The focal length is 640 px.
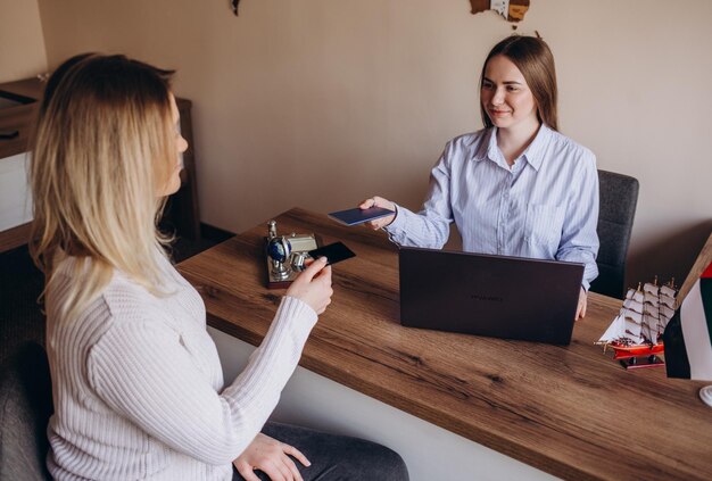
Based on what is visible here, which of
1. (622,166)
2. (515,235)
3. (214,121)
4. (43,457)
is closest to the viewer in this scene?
(43,457)

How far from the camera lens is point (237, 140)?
3.16 metres

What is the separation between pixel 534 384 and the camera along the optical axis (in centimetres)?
121

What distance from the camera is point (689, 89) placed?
1.97 metres

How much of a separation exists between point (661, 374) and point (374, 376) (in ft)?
1.82

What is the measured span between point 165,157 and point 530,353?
80cm

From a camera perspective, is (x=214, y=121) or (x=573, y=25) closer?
(x=573, y=25)

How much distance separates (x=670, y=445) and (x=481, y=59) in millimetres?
1579

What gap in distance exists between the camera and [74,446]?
106 centimetres

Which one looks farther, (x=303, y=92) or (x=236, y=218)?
(x=236, y=218)

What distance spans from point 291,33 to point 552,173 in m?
1.44

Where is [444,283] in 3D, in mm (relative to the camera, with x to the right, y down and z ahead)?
(177, 87, 1286)

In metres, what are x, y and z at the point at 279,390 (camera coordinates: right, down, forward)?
(-0.14, 0.26, 1.13)

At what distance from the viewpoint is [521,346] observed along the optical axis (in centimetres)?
133

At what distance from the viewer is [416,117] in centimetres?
253

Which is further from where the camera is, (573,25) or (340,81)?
(340,81)

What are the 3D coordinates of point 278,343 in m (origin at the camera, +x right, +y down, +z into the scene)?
(-0.14, 0.18, 1.13)

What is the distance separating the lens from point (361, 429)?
1.40m

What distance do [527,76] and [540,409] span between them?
924mm

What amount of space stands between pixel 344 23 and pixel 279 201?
3.14 feet

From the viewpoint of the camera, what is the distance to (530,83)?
1.70 meters

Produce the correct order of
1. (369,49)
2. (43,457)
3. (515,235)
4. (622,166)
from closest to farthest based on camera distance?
(43,457)
(515,235)
(622,166)
(369,49)

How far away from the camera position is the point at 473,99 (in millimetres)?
2371
